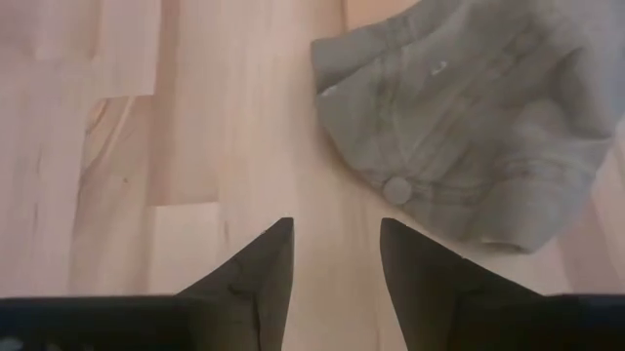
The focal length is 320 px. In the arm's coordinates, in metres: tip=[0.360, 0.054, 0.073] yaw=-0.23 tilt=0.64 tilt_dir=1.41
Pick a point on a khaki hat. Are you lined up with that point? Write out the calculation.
Khaki hat: pixel (469, 136)
Where the gripper would land, going straight down: (336, 247)
Gap right in the image ~ 0.078 m
Gap up in the image ~ 0.062 m
Image right, in the arm's axes = (cos(yaw), sin(yaw)) = (cos(-0.23), sin(-0.23)) = (0.974, -0.228)
Image up, in the arm's axes = (-sin(yaw), cos(yaw)) = (0.228, 0.974)
Move = gap right * image right + gap up * image up = 0.078 * (0.974, -0.228) + 0.062 * (0.228, 0.974) = (0.090, 0.043) m
New position = tip + move = (0.360, 0.054) + (0.090, 0.043) = (0.450, 0.097) m
Length of the move = sqrt(0.090**2 + 0.043**2) = 0.100 m
Lined up (within 0.02 m)? 0.100 >= 0.02, so no
